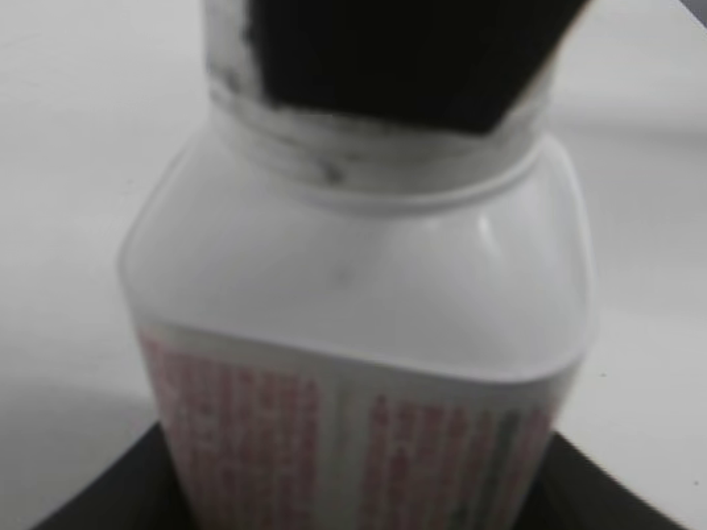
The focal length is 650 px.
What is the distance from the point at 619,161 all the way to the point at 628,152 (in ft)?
0.040

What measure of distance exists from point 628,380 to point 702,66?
0.302 metres

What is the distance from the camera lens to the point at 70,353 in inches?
6.91

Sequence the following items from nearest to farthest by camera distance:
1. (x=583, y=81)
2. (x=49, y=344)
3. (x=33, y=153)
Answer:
(x=49, y=344) < (x=33, y=153) < (x=583, y=81)

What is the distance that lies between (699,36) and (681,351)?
1.138 ft

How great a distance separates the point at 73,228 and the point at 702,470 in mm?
197

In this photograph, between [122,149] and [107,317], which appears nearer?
[107,317]

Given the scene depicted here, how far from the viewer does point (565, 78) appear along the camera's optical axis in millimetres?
354

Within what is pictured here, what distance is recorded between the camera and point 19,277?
7.67 inches

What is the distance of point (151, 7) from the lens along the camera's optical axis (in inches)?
15.29

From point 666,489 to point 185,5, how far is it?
14.58 inches

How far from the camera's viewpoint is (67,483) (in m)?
0.147

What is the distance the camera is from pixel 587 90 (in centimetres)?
34.5

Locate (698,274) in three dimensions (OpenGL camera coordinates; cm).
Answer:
(11.9, -0.3, -22.9)

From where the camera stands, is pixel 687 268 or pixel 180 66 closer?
pixel 687 268

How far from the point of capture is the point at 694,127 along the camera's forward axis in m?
0.329

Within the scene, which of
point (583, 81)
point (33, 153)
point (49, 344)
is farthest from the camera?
point (583, 81)

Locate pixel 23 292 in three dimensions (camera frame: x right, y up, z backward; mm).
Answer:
(-98, -8, -190)

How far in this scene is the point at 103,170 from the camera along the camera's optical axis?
0.246m

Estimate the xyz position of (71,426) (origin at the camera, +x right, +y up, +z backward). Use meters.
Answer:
(-0.069, -0.039, -0.158)

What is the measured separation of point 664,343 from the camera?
198 millimetres

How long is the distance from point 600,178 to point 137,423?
207 mm
